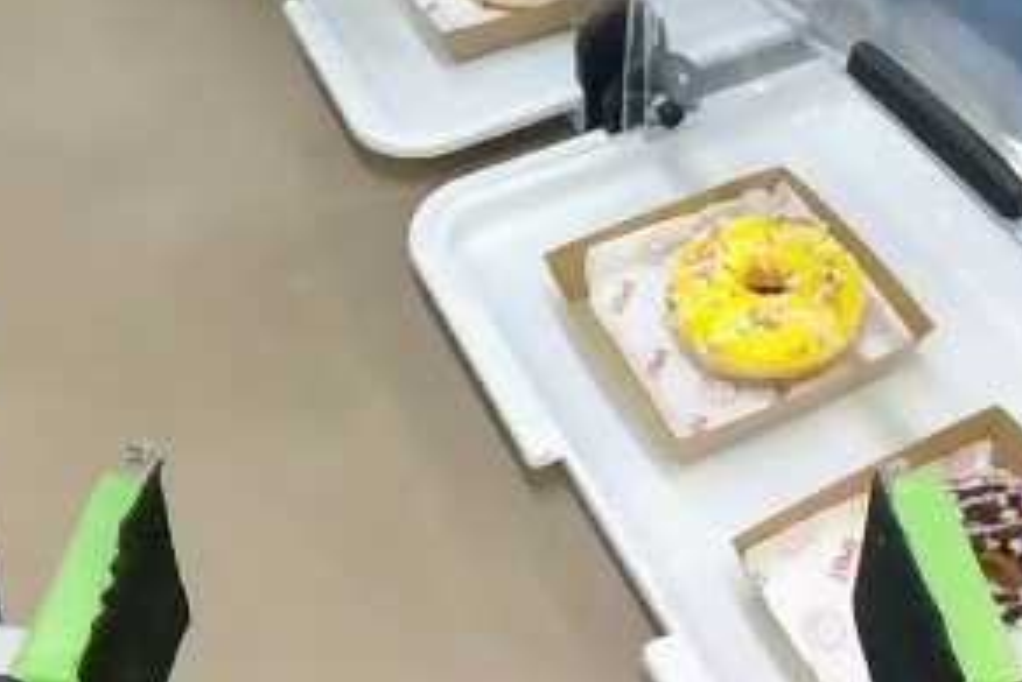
Where should a highlight box go to cover the yellow donut, left or right?
Right
To drop the yellow donut out of the shot soonest, which way should the camera pan, right or left?
Left
